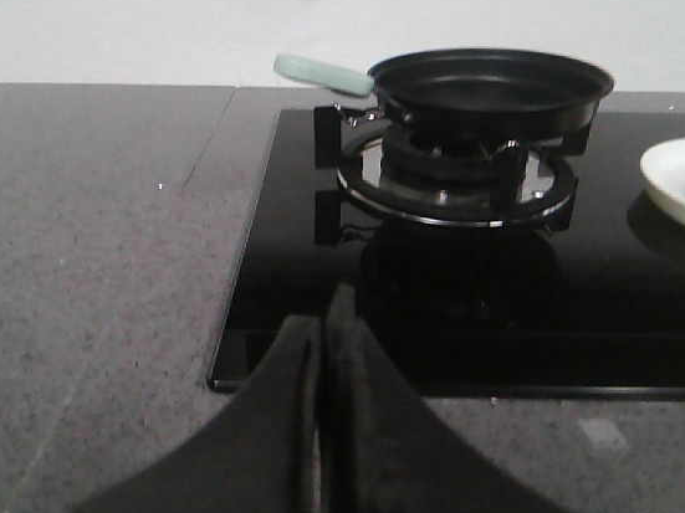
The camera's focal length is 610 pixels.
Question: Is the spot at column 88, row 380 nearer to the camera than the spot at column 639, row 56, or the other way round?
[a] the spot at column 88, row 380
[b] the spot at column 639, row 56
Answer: [a] the spot at column 88, row 380

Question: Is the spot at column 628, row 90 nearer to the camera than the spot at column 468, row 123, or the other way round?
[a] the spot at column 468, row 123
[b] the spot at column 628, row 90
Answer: [a] the spot at column 468, row 123

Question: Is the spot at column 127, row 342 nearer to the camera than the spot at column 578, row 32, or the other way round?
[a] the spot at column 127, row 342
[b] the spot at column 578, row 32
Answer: [a] the spot at column 127, row 342

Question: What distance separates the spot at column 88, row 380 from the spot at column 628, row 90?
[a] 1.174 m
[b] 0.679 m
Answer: [b] 0.679 m

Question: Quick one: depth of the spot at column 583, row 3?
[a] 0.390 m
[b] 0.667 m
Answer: [b] 0.667 m

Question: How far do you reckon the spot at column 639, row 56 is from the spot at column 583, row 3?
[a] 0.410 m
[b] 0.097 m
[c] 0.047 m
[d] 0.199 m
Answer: [b] 0.097 m

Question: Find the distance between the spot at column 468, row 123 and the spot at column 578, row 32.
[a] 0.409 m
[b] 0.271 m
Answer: [a] 0.409 m

